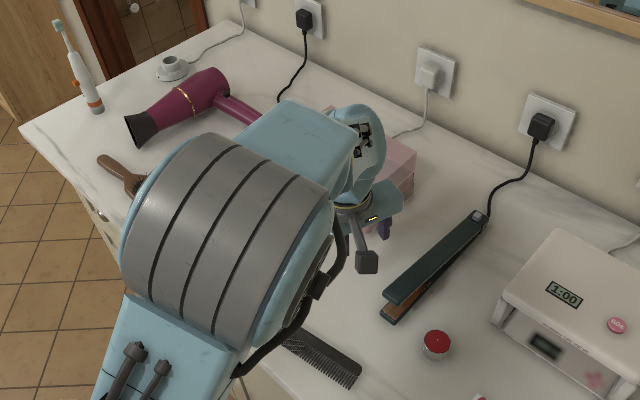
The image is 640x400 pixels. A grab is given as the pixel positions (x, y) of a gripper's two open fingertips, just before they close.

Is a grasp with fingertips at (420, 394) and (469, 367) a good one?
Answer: No

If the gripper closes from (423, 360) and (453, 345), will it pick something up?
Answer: Yes

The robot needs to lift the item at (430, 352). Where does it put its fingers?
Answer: [[415, 342], [455, 355]]

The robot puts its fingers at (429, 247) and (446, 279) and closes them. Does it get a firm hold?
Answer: Yes

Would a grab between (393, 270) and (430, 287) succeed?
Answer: No

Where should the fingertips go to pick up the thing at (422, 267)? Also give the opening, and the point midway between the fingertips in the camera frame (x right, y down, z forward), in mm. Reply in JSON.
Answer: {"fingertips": [[416, 257], [451, 276]], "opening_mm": 62, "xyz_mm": [179, 106, 828]}

